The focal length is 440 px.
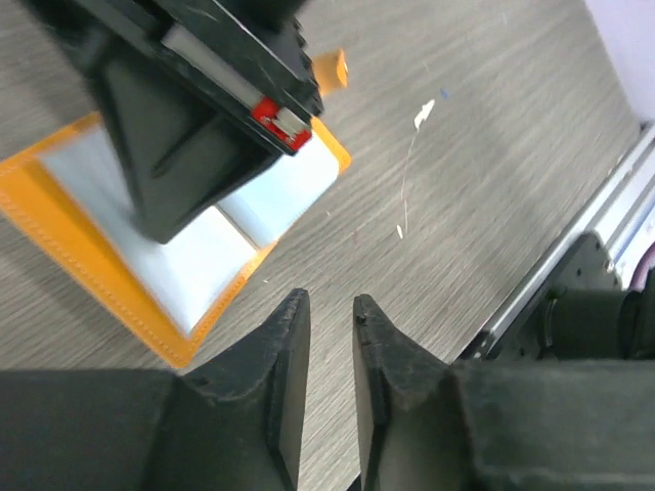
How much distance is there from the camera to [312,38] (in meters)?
0.271

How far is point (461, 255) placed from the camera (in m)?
0.315

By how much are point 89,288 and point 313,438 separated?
0.457 feet

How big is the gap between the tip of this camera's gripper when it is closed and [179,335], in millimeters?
93

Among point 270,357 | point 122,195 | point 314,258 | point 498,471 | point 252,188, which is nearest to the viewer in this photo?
point 498,471

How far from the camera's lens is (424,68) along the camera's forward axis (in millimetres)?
317

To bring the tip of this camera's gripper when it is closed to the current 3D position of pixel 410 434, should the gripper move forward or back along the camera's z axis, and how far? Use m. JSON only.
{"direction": "back", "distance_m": 0.103}

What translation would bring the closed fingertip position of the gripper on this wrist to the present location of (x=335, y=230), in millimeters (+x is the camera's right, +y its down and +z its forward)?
(4, -28, 115)

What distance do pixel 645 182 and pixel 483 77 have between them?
0.829 ft

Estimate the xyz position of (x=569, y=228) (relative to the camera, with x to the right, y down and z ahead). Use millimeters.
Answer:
(215, -15, 385)

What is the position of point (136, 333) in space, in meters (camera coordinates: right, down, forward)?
(-0.086, 0.040, 0.200)

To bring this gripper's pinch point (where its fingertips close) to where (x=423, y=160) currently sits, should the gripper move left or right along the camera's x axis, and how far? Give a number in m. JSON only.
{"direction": "right", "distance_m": 0.066}

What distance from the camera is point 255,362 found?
84 mm

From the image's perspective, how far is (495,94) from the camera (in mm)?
354

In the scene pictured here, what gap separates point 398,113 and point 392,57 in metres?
0.039

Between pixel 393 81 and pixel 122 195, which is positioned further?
pixel 393 81

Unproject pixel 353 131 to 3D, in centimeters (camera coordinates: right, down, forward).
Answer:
(1.7, -7.2, 27.9)

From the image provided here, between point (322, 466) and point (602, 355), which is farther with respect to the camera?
point (602, 355)

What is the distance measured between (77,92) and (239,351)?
17.4 cm

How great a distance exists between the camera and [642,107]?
0.481m

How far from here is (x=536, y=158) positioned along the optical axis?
37.3cm

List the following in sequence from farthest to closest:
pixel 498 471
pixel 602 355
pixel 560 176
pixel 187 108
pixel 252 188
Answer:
pixel 560 176, pixel 602 355, pixel 252 188, pixel 187 108, pixel 498 471

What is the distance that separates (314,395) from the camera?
0.247 metres

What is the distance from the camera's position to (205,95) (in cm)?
12.6

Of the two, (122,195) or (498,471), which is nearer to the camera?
(498,471)

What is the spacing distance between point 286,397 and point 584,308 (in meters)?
0.309
